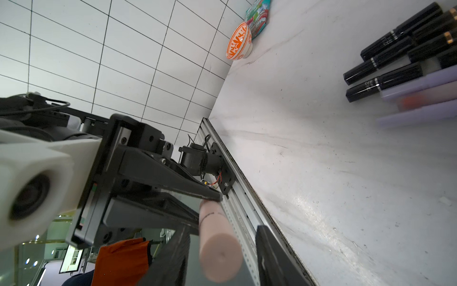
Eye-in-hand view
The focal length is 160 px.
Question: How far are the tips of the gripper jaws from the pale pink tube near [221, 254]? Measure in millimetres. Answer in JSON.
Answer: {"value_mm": 31}

